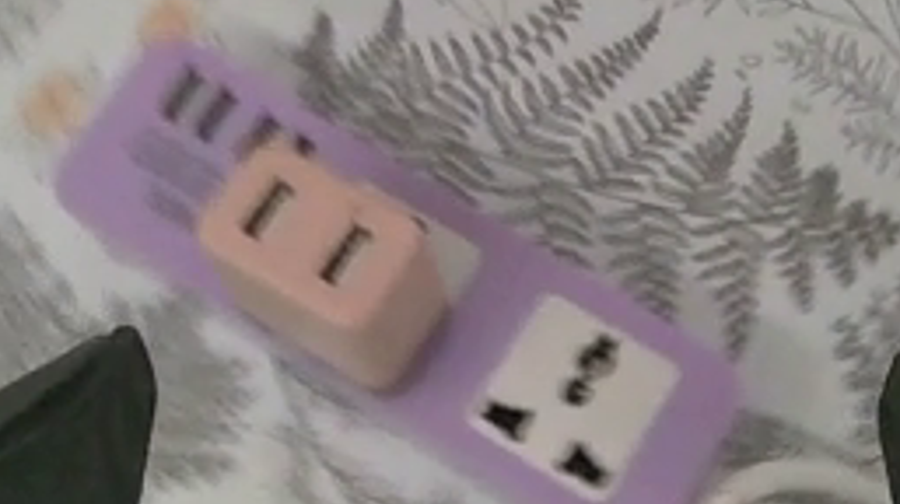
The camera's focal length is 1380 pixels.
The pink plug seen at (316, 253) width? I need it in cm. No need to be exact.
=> 5
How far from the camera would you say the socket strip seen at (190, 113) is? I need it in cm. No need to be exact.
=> 31
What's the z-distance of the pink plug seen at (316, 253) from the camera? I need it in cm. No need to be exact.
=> 25
